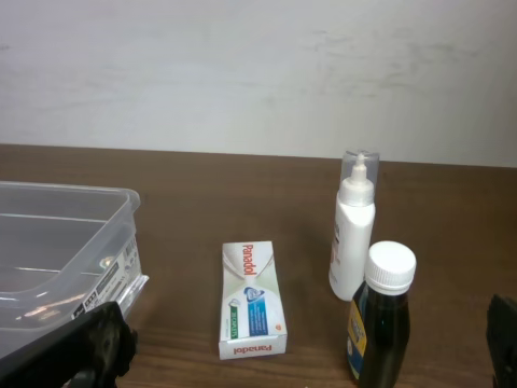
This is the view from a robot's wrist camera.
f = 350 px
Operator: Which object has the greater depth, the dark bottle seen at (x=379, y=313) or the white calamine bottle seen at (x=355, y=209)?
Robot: the white calamine bottle
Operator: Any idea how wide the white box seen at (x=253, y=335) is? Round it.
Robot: 5cm
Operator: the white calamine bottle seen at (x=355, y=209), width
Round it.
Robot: 3cm
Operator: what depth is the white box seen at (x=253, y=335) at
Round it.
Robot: 26cm
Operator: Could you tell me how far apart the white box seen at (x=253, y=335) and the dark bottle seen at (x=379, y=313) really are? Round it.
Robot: 10cm
